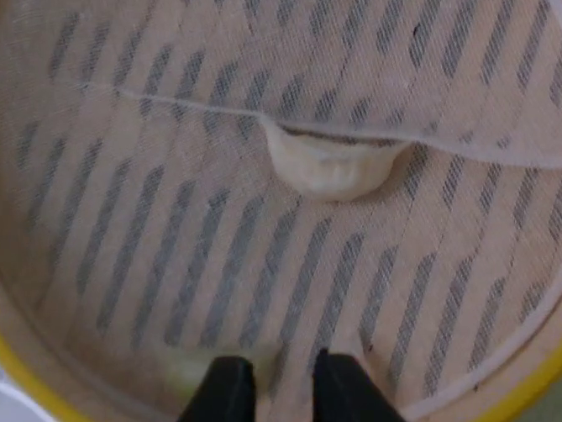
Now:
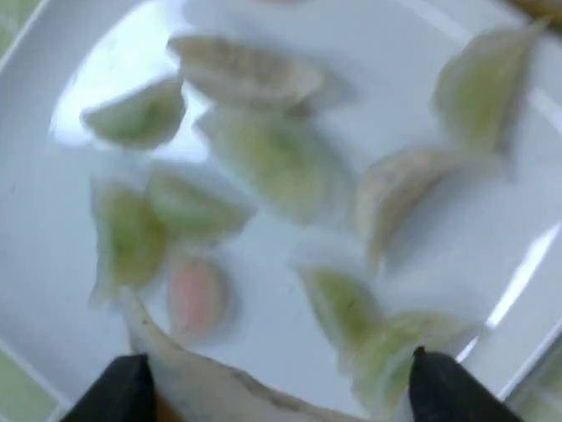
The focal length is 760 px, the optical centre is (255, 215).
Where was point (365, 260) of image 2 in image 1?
out of view
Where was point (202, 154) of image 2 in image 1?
out of view
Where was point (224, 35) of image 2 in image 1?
out of view
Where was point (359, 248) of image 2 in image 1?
out of view
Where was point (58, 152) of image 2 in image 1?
out of view
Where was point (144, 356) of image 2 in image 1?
on the gripper
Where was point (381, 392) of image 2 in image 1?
out of view
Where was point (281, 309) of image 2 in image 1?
out of view
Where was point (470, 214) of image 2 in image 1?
out of view
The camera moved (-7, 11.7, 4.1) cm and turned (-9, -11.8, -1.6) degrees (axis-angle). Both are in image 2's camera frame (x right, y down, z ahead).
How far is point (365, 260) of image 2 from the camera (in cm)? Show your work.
Match in image 1: out of view, so can't triangulate
Estimated depth ≈ 29.3 cm
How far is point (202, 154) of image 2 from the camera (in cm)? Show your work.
Match in image 1: out of view, so can't triangulate
Estimated depth ≈ 31.1 cm
